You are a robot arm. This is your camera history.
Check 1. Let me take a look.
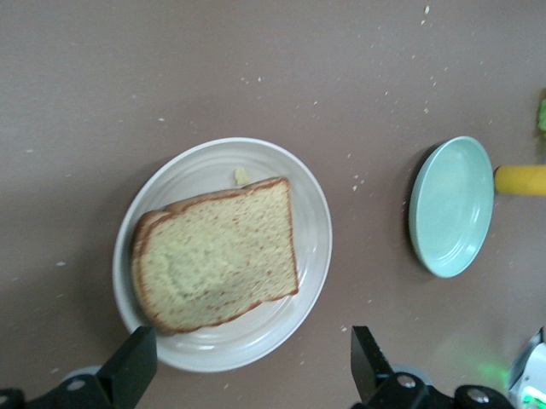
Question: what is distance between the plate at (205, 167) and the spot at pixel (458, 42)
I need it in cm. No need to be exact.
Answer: 42 cm.

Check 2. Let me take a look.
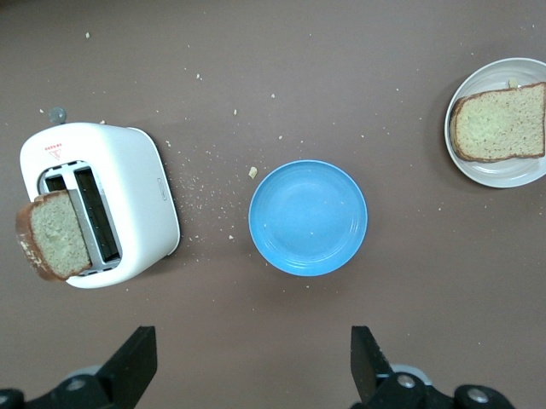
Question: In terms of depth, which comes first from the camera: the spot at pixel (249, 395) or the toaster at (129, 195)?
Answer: The toaster at (129, 195).

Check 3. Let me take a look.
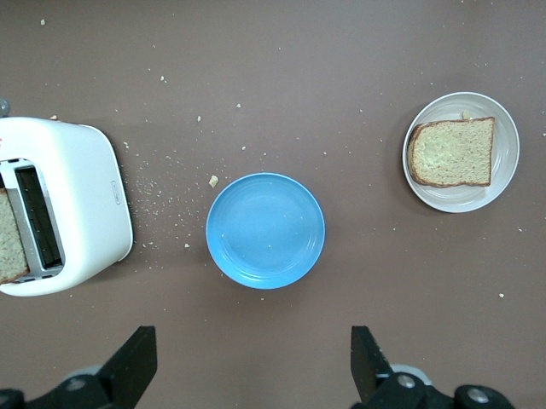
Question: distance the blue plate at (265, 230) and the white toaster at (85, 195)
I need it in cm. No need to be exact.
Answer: 27 cm.

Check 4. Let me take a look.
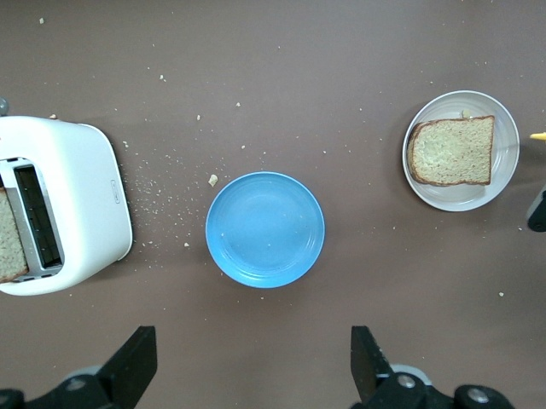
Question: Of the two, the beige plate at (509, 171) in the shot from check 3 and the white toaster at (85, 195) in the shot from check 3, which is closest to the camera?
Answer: The white toaster.

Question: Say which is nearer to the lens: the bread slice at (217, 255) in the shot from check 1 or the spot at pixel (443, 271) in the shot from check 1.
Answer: The bread slice at (217, 255) in the shot from check 1.

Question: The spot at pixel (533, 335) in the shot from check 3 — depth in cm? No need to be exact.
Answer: 61 cm.

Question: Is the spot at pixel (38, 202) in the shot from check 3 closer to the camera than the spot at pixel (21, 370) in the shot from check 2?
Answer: Yes.

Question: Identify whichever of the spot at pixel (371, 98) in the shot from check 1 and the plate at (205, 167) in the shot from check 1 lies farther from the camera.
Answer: The spot at pixel (371, 98) in the shot from check 1.

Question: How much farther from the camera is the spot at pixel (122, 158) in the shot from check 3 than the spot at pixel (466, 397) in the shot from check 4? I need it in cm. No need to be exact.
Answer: 46 cm.

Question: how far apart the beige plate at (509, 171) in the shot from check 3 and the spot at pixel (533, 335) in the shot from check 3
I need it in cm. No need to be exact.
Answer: 32 cm.

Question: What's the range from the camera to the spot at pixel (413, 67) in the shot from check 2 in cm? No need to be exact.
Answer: 53 cm.

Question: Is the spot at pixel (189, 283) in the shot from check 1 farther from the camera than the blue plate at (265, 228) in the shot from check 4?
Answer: No.

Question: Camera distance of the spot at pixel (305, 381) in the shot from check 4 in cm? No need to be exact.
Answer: 62 cm.

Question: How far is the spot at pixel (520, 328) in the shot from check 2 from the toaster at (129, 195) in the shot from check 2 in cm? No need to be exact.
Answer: 68 cm.

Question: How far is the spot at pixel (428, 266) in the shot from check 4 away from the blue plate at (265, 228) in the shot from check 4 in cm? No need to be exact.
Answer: 30 cm.

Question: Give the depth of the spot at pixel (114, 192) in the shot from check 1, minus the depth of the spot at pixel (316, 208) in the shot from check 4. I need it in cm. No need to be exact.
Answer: -31 cm.

